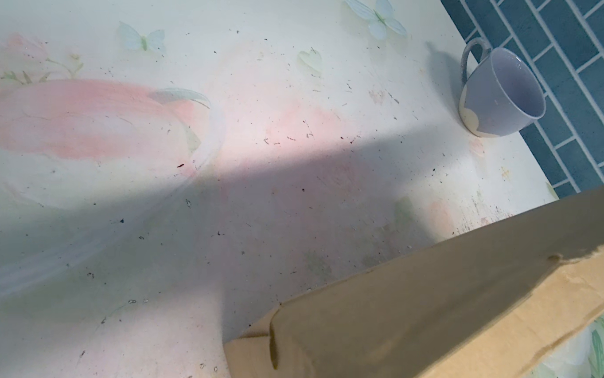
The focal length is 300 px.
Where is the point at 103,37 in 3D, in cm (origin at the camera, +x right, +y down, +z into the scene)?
(-19.0, -13.1, 31.9)

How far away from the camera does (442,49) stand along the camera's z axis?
587mm

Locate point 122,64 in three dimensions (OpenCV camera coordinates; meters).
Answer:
(-0.171, -0.107, 0.314)

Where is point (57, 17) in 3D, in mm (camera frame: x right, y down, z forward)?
(-224, -143, 310)

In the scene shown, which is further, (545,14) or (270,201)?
(545,14)

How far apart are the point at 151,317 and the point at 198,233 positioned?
0.074 metres

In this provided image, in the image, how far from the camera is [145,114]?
0.298 m

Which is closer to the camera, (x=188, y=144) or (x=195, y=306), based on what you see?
(x=195, y=306)

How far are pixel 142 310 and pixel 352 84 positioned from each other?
36.4cm

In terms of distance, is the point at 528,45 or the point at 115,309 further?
the point at 528,45

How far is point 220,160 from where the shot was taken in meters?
0.306

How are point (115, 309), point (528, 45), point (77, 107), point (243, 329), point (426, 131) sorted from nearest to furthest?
point (115, 309)
point (243, 329)
point (77, 107)
point (426, 131)
point (528, 45)

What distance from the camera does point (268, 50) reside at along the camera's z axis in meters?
0.403

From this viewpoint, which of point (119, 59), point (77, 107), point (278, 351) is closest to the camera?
point (278, 351)

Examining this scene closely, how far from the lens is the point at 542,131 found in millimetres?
613

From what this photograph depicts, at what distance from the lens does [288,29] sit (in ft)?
1.428

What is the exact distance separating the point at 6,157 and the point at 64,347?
14.3 cm

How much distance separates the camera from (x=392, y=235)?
0.350 metres

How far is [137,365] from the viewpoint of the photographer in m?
0.203

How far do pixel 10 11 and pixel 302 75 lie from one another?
0.277 meters

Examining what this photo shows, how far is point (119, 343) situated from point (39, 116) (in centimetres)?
18.5

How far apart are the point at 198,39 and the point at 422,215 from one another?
328 mm

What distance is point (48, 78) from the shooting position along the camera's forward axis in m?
0.280
